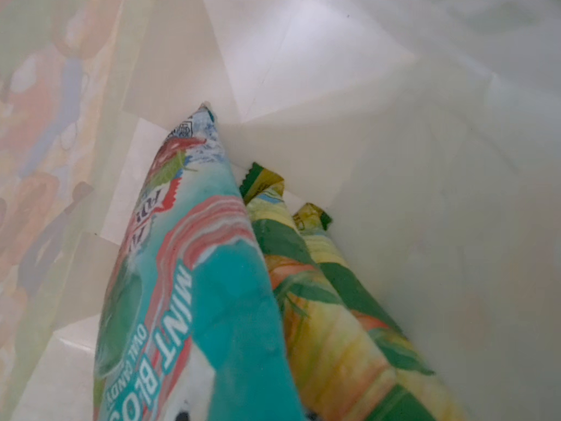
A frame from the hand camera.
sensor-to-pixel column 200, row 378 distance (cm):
8.0
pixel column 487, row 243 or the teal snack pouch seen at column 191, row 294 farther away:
pixel column 487, row 243
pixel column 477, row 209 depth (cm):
14.4
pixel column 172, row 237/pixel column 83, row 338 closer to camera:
pixel column 172, row 237
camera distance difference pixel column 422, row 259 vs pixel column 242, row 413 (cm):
8.1
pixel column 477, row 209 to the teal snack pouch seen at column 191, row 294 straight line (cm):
10.4
